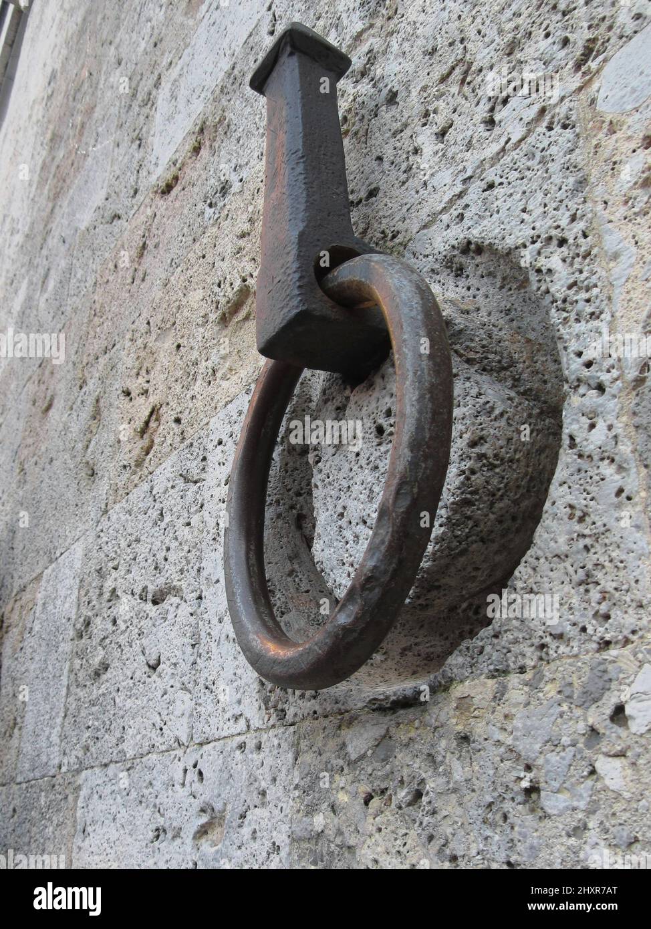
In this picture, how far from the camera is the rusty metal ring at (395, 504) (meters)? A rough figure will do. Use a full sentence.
Relative to the camera, the rusty metal ring at (395, 504) sits at a depth of 0.37 meters.
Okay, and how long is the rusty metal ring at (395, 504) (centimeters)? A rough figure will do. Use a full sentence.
Based on the photo, the length of the rusty metal ring at (395, 504) is estimated at 15 centimeters.
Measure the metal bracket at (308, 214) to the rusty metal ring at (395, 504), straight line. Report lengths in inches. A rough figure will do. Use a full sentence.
A straight line from the metal bracket at (308, 214) to the rusty metal ring at (395, 504) would be 6 inches long.
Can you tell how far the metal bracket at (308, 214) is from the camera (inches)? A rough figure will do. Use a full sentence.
The metal bracket at (308, 214) appears at a camera distance of 18 inches.
